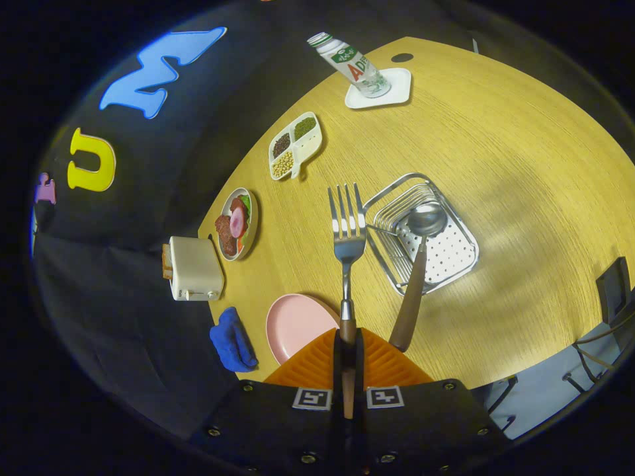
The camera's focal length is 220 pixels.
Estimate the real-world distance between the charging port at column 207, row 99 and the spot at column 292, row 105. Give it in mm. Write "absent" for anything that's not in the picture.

absent

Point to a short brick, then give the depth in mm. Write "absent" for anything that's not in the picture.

absent

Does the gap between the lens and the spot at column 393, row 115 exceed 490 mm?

nope

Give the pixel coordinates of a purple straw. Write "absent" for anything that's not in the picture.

absent

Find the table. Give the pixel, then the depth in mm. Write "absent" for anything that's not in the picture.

column 516, row 172, 168 mm

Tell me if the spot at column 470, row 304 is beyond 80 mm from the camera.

yep

